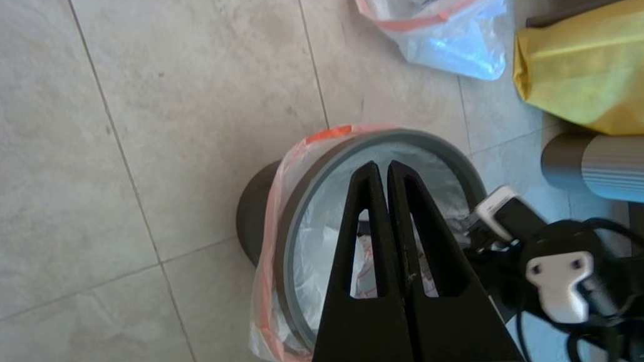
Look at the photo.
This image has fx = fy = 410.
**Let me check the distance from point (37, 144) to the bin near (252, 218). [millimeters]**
280

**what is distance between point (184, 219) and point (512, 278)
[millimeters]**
475

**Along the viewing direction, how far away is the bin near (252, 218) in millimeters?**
585

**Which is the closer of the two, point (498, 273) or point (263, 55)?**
point (498, 273)

